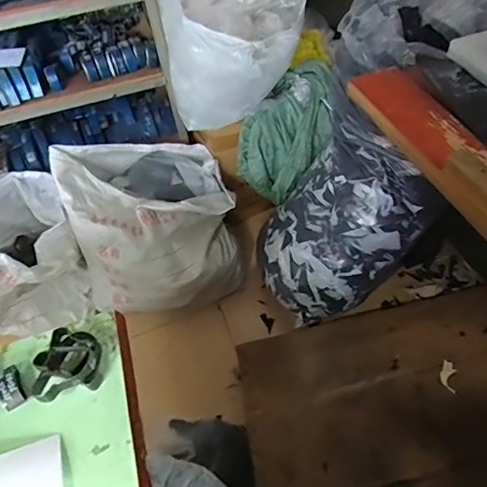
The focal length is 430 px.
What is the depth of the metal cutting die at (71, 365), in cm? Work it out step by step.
Opposite edges: (54, 331), (54, 398)
True size ≈ 12.2 cm
Size in the image = 398 − 331 = 67 px
Depth = focal length × true size ÷ size in the image = 430 × 12.2 ÷ 67 = 78.3 cm
